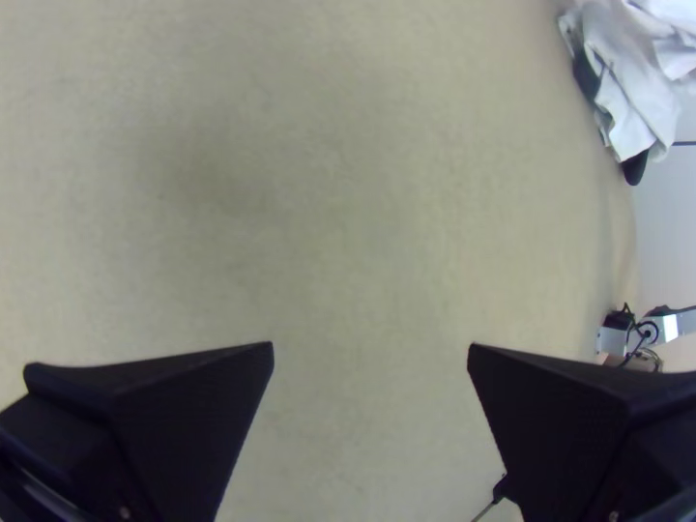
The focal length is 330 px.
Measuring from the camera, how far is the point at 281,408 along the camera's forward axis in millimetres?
213

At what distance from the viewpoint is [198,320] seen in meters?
0.18

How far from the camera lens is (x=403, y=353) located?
25.7cm

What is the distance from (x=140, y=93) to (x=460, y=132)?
25.4cm

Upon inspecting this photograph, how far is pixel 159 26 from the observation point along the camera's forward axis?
15.2 centimetres

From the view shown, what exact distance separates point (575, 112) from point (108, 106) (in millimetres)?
560

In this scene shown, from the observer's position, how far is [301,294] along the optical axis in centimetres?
21.5

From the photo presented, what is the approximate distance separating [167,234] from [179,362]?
132 millimetres

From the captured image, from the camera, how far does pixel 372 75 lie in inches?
8.92

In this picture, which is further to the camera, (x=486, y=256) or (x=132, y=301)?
(x=486, y=256)

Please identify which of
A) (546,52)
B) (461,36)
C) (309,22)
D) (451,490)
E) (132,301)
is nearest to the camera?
(132,301)

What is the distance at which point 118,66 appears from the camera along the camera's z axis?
0.14 metres

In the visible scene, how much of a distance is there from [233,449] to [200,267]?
5.08 inches

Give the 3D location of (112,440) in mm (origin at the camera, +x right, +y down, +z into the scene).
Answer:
(-38, 28, 38)

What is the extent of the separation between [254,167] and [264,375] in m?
0.14

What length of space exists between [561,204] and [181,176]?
415 mm

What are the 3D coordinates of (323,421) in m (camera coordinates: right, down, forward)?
(-0.020, 0.120, 0.228)

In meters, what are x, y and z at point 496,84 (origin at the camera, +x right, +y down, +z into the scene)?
(0.153, -0.188, 0.292)

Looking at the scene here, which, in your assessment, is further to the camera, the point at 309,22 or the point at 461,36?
the point at 461,36

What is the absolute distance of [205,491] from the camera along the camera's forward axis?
6.2 cm

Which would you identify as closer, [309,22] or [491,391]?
[491,391]

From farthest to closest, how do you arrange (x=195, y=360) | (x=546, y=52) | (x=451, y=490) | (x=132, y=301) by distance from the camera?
(x=546, y=52), (x=451, y=490), (x=132, y=301), (x=195, y=360)

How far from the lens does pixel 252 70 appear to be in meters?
0.19
